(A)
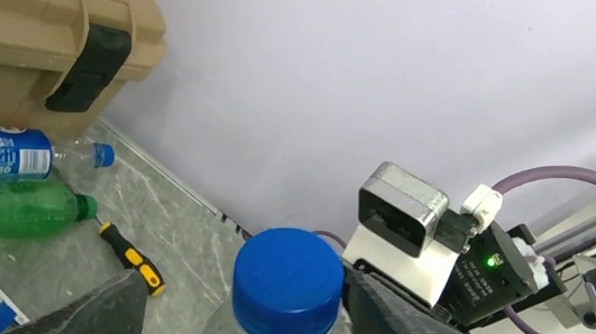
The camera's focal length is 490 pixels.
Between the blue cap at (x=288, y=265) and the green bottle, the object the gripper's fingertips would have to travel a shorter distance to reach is the blue cap.
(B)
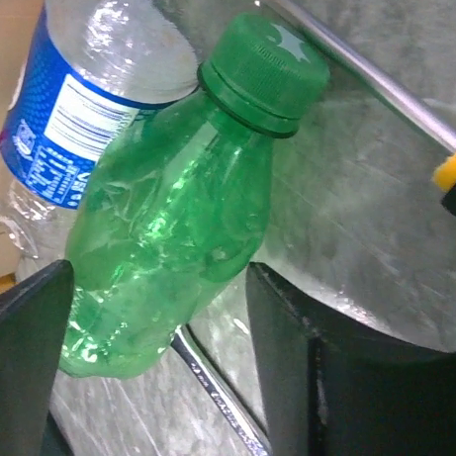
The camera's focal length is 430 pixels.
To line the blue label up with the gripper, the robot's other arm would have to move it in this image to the right.
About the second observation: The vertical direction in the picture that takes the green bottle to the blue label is up.
